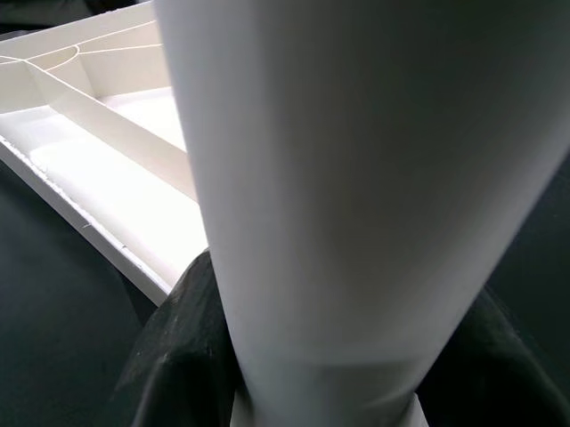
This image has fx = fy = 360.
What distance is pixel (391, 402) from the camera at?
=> About 2.4 in.
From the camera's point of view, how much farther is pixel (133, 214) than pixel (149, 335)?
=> About 4.5 in.
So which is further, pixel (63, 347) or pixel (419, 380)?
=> Pixel (63, 347).
